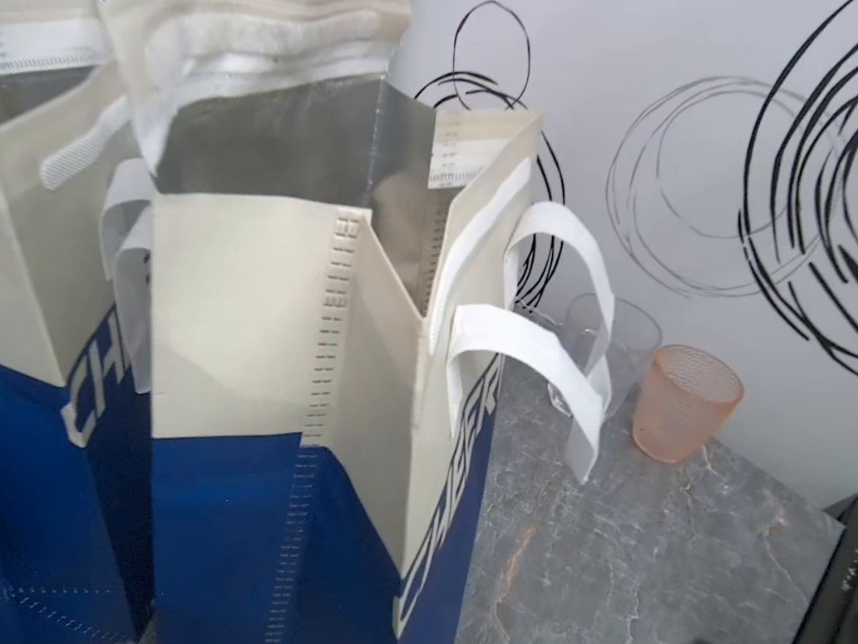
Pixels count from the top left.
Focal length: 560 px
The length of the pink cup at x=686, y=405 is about 10cm.
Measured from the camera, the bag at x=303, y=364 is 17cm away.
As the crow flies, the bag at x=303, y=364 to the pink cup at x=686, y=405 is 39cm.
